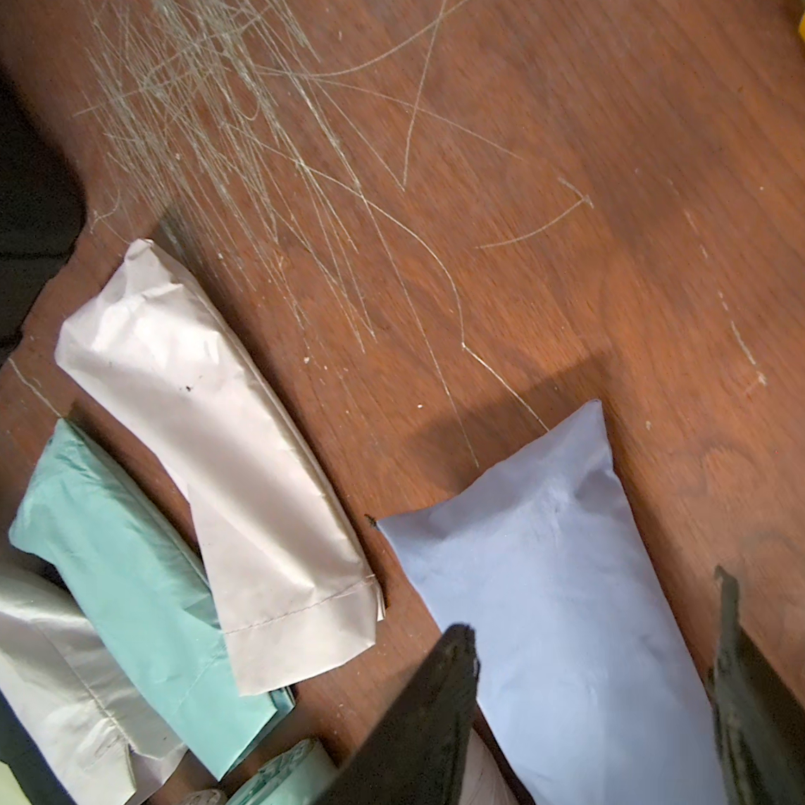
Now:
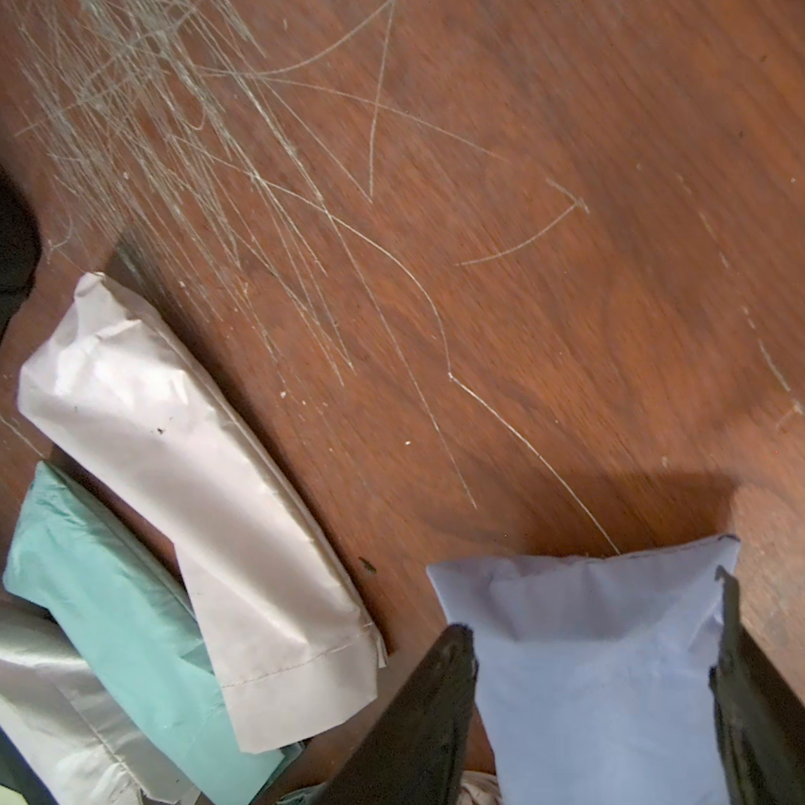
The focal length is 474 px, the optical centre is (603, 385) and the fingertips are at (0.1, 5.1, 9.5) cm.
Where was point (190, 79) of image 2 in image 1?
[248, 76]
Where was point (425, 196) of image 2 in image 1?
[452, 187]
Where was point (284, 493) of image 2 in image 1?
[300, 450]
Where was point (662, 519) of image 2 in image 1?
[644, 477]
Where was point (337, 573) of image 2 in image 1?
[344, 527]
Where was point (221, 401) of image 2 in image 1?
[249, 362]
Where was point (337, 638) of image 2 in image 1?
[341, 585]
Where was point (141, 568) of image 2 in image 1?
[151, 524]
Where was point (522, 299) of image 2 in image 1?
[531, 280]
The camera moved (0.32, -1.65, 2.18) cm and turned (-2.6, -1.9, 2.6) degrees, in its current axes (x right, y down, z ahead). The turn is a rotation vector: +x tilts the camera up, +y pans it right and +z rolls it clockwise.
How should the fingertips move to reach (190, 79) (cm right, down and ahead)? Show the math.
Match in image 1: (248, 76)
Lens distortion: small
Corrected for the turn = (248, 76) rotated by (2.6, 1.9, -2.6) degrees = (248, 69)
Shift in x = 248 - 190 = 58 px
Pixels from centre = 248 - 603 = -355 px
Depth = (focal length * move right - pixels from centre * move ahead) / shift = (474 * 0.32 - (-355) * 2.18) / 58 = (151.68 - (-773.9)) / 58 = 925.58 / 58 = 16.0 cm
Right of the camera ~ -14.0 cm
Down from the camera ~ -9.7 cm
Offset = (right, down, depth) - fingertips = (-14.0, -9.7, 16.0) - (0.1, 5.1, 9.5) = (-14.1, -14.8, 6.5) cm
Would the fingertips close on that exact spot? no
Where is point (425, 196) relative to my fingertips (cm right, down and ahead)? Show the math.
Match in image 1: (452, 187)
Lens distortion: small
Corrected for the turn = (452, 187) rotated by (2.6, 1.9, -2.6) degrees = (457, 170)
Shift in x = 457 - 425 = 32 px
Pixels from centre = 457 - 603 = -146 px
Depth = (focal length * move right - pixels from centre * move ahead) / shift = (474 * 0.32 - (-146) * 2.18) / 32 = (151.68 - (-318.28)) / 32 = 469.96 / 32 = 14.7 cm
Right of the camera ~ -5.5 cm
Down from the camera ~ -5.4 cm
Offset = (right, down, depth) - fingertips = (-5.5, -5.4, 14.7) - (0.1, 5.1, 9.5) = (-5.6, -10.5, 5.2) cm
Would the fingertips close on that exact spot? no
